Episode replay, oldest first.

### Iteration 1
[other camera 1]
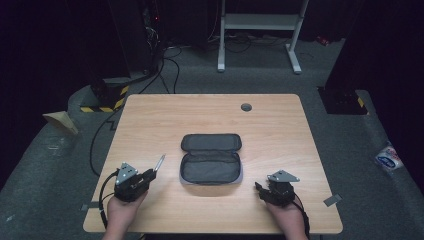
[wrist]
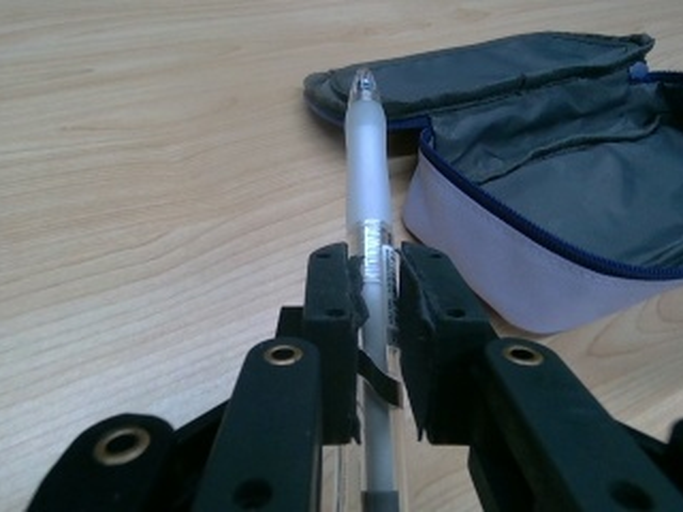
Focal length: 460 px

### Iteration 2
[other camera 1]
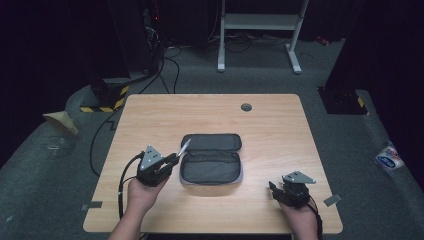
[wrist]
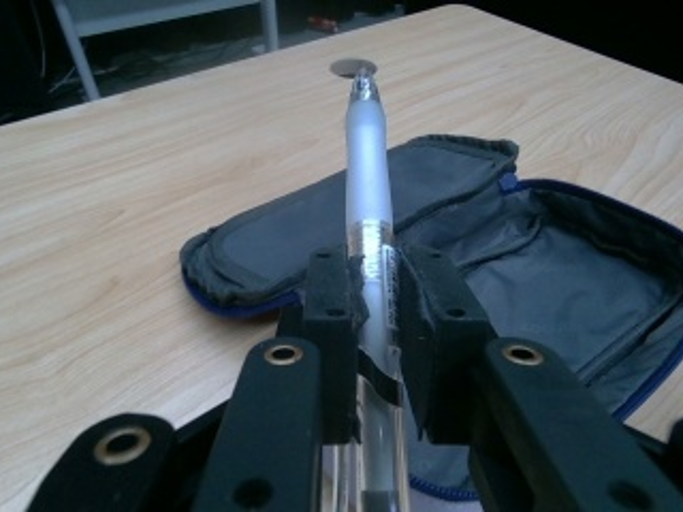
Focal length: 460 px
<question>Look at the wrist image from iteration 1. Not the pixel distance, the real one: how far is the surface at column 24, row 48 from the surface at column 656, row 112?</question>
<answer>About 41.2 cm, straight-line.</answer>
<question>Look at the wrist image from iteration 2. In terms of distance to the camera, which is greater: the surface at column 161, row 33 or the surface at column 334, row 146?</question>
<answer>The surface at column 161, row 33 is farther.</answer>
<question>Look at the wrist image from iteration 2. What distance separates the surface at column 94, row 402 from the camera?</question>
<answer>The surface at column 94, row 402 sits about 22.2 cm away.</answer>
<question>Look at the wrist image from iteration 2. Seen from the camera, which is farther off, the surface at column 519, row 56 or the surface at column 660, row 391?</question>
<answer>The surface at column 519, row 56, by depth.</answer>
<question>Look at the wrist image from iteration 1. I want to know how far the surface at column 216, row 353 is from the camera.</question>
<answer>Around 17.5 cm.</answer>
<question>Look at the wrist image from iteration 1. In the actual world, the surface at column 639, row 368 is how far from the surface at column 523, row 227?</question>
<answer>Around 8.5 cm, point to point.</answer>
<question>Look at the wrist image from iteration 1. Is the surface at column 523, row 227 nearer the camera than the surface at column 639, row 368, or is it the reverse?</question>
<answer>The surface at column 523, row 227, I think.</answer>
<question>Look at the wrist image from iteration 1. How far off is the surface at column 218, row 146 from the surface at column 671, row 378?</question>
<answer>Around 24.0 cm, point to point.</answer>
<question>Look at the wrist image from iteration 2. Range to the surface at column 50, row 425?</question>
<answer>21.3 cm from the camera.</answer>
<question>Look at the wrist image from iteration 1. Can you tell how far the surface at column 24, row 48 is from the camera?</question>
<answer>I'd say 29.5 cm.</answer>
